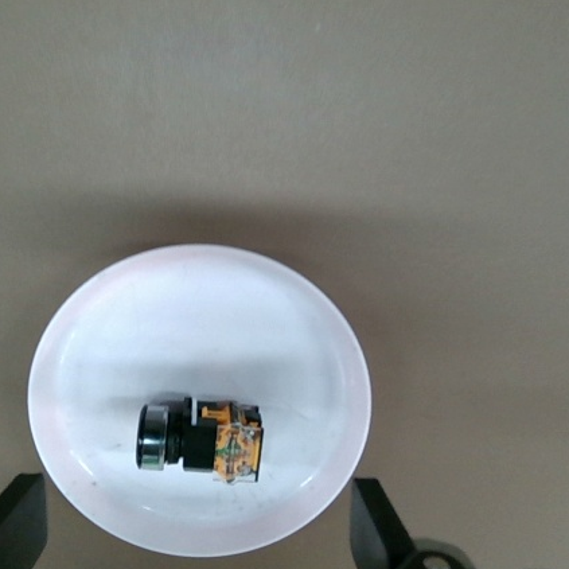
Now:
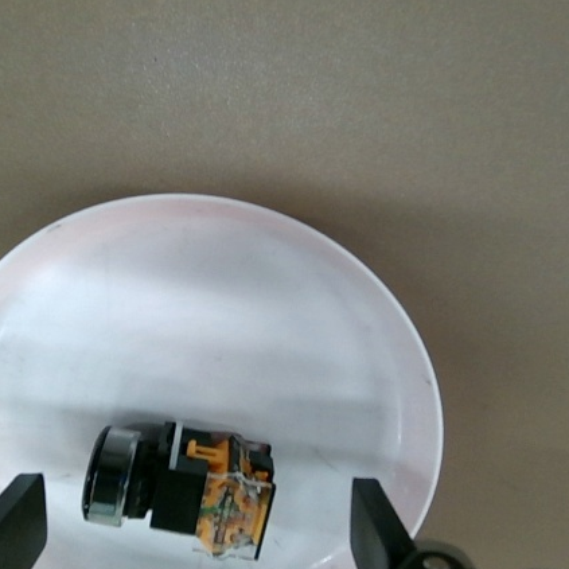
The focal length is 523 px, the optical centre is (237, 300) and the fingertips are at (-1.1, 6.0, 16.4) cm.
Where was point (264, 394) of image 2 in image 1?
[250, 372]
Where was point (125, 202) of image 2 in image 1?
[143, 255]
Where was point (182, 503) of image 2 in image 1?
[203, 448]
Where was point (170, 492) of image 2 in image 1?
[193, 442]
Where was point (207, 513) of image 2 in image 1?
[220, 453]
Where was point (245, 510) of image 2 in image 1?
[245, 448]
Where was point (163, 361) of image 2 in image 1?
[178, 356]
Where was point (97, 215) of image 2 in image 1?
[125, 265]
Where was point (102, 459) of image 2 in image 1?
[146, 425]
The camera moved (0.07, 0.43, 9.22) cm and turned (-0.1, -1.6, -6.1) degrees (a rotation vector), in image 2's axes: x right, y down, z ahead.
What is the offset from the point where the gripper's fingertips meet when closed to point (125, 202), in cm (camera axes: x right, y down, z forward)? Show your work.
Same point in image 1: (143, 255)
Lens distortion: small
Without the rotation = (143, 255) rotated by (0.1, 1.6, 6.1) degrees = (163, 245)
Disparity in y = 245 − 202 = 43 px
Pixels from centre = 245 − 300 = -55 px
Depth = (focal length × move down − pixels from centre × move ahead) ÷ disparity = (523 × 0.43 − (-55) × 9.22) ÷ 43 = (224.89 − (-507.1)) ÷ 43 = 731.99 ÷ 43 = 17.0 cm
Right of the camera = (x − centre x) × depth ÷ focal length = (125 − 237) × 17.0 ÷ 523 = -3.6 cm
Down from the camera = (y − centre y) × depth ÷ focal length = (202 − 300) × 17.0 ÷ 523 = -3.2 cm
Offset = (right, down, depth) − fingertips = (-3.6, -3.2, 17.0) − (-1.1, 6.0, 16.4) = (-2.5, -9.2, 0.6) cm
Between the fingers? no
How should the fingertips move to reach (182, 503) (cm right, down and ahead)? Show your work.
Same point in image 1: (203, 448)
Lens distortion: small
Without the rotation = (203, 448) rotated by (0.1, 1.6, 6.1) degrees = (202, 443)
Disparity in y = 443 − 503 = -60 px
Pixels from centre = 443 − 300 = 143 px
Depth = (focal length × move down − pixels from centre × move ahead) ÷ disparity = (523 × 0.43 − 143 × 9.22) ÷ (-60) = (224.89 − 1318.46) ÷ (-60) = -1093.57 ÷ (-60) = 18.2 cm
Right of the camera = (x − centre x) × depth ÷ focal length = (182 − 237) × 18.2 ÷ 523 = -1.9 cm
Down from the camera = (y − centre y) × depth ÷ focal length = (503 − 300) × 18.2 ÷ 523 = 7.1 cm
Offset = (right, down, depth) − fingertips = (-1.9, 7.1, 18.2) − (-1.1, 6.0, 16.4) = (-0.8, 1.1, 1.8) cm
Between the fingers? no
